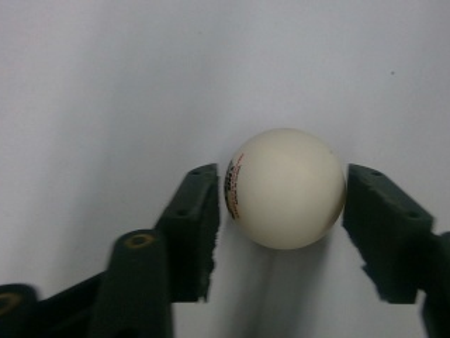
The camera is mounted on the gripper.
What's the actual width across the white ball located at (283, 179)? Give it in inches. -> ~1.3 inches
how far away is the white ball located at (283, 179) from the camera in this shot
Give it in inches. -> ~3.0 inches
